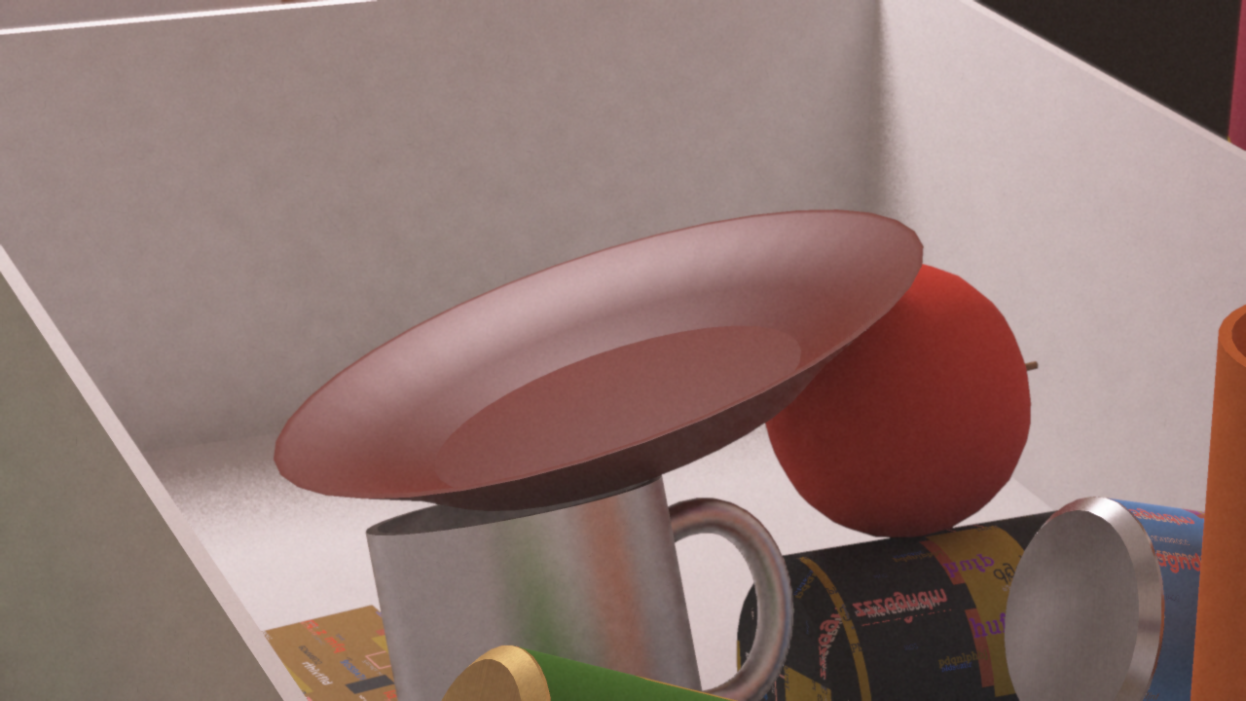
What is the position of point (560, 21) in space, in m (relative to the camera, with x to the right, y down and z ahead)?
(-0.024, -0.124, 1.216)

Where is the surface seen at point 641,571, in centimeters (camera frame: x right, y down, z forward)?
(0.5, 5.8, 84.4)

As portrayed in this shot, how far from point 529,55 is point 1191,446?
0.974 feet

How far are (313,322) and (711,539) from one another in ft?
0.592

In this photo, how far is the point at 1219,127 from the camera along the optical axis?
304.7cm

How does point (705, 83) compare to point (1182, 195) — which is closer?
point (1182, 195)

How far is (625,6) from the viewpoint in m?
1.225

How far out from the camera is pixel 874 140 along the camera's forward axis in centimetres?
128.2

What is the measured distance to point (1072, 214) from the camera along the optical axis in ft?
3.755

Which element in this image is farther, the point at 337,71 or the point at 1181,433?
the point at 337,71

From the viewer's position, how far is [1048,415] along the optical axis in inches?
46.40

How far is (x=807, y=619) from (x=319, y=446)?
0.150 meters

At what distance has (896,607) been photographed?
94.0 centimetres

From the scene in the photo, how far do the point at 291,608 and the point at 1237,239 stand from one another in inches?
13.32

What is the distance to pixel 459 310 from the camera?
39.10 inches

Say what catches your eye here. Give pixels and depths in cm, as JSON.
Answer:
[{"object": "plate", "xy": [602, 364], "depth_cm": 95.9}]

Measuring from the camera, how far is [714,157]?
1.263 meters

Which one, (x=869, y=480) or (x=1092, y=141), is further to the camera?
(x=1092, y=141)
